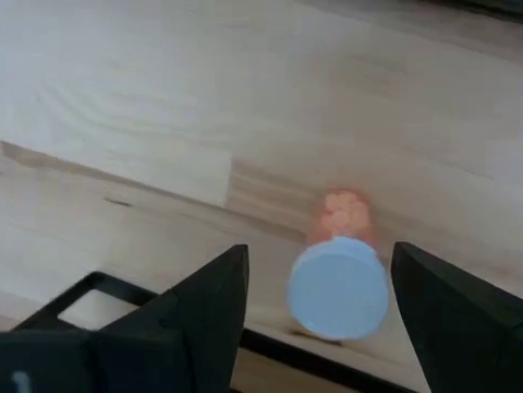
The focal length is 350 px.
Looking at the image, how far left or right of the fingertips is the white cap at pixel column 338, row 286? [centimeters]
Right 0.5 centimeters.
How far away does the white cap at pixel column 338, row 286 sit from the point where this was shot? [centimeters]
Approximately 9.7 centimeters.
